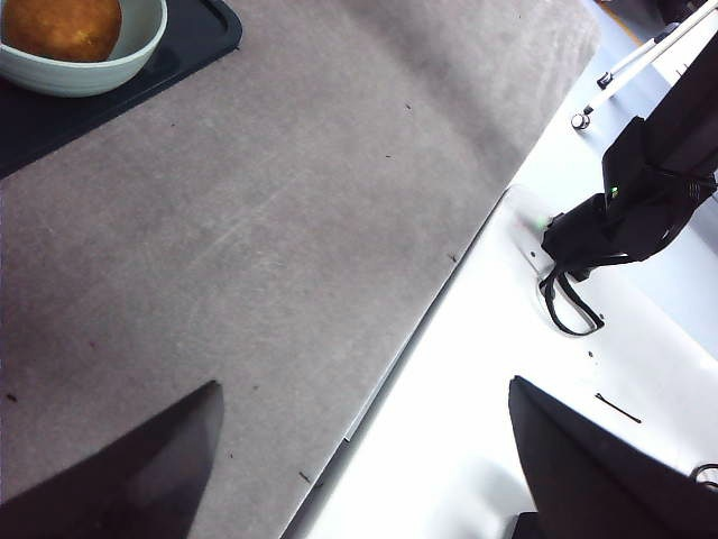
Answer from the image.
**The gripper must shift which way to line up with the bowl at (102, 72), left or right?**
left

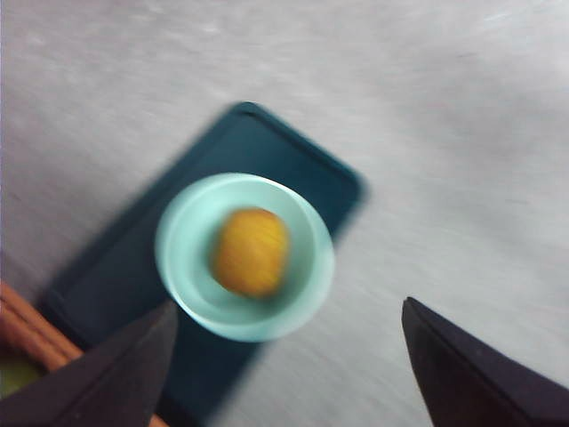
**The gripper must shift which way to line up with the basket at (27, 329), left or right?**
left

